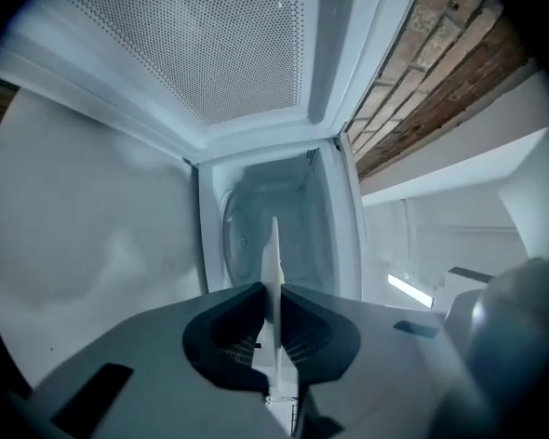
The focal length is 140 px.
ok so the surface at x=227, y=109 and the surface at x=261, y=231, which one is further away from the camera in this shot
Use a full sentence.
Of the surface at x=227, y=109 and the surface at x=261, y=231, the more remote from the camera is the surface at x=261, y=231.

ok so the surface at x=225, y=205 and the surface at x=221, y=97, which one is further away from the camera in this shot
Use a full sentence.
Of the surface at x=225, y=205 and the surface at x=221, y=97, the more remote from the camera is the surface at x=225, y=205.

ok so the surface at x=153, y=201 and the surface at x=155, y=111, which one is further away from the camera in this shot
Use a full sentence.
Of the surface at x=153, y=201 and the surface at x=155, y=111, the more remote from the camera is the surface at x=153, y=201.

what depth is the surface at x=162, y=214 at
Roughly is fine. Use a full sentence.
In camera coordinates, the surface at x=162, y=214 has a depth of 149 millimeters.

